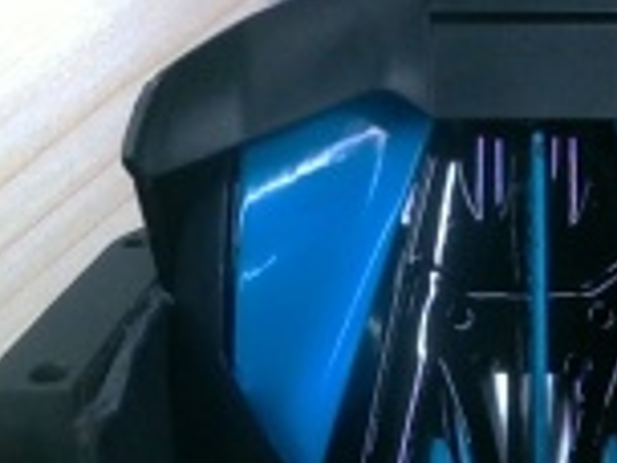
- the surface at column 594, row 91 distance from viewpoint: 7 cm
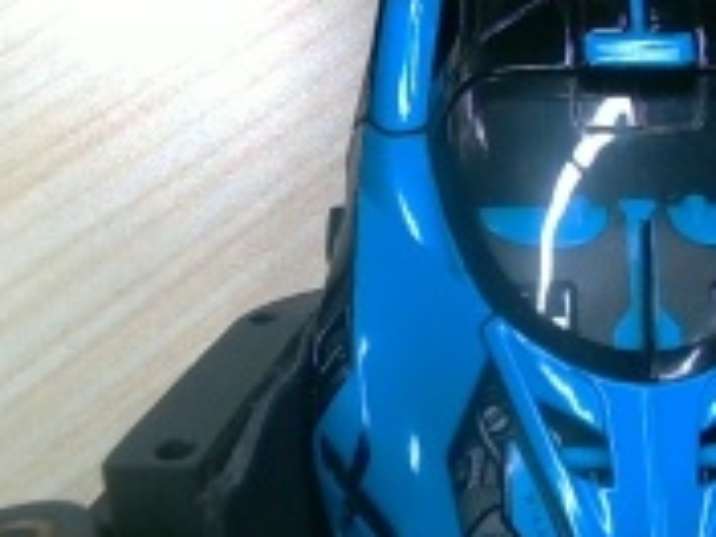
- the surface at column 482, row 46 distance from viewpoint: 9 cm
